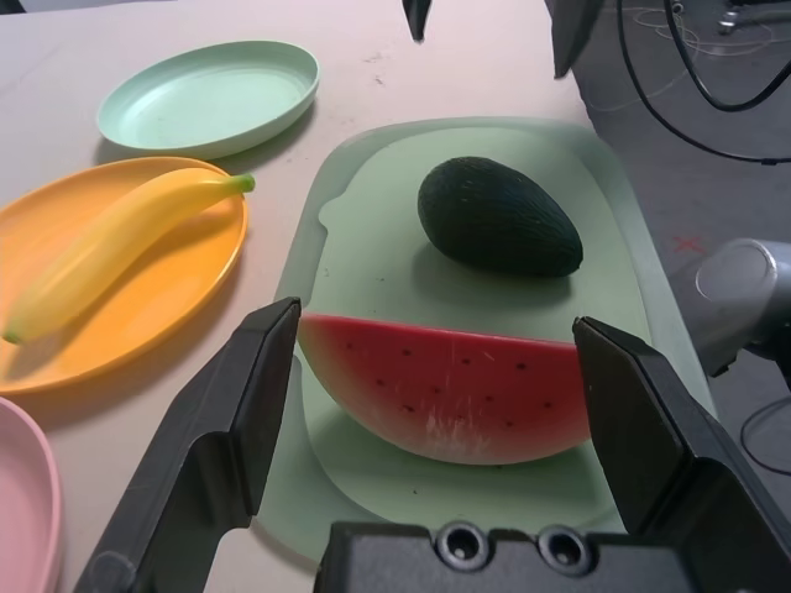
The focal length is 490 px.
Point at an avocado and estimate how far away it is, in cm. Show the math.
Position in the image: (485, 213)
Opposite edges: (420, 187), (583, 256)
Apparent span = √((583 - 420)² + (256 - 187)²) = 177 px
True span ≈ 8.7 cm
Distance from the camera = focal length × true span / apparent span = 490 × 8.7 / 177 = 24.1 cm
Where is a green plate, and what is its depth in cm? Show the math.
Position in the image: (210, 101)
Opposite edges: (103, 133), (318, 72)
Apparent span = √((318 - 103)² + (133 - 72)²) = 223 px
True span ≈ 18.4 cm
Distance from the camera = focal length × true span / apparent span = 490 × 18.4 / 223 = 40.4 cm
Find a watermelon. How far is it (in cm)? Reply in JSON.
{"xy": [451, 395], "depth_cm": 16.6}
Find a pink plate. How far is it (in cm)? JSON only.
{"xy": [31, 503], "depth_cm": 19.1}
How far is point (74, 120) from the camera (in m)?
0.46
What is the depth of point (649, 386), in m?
0.09
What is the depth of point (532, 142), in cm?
34.1
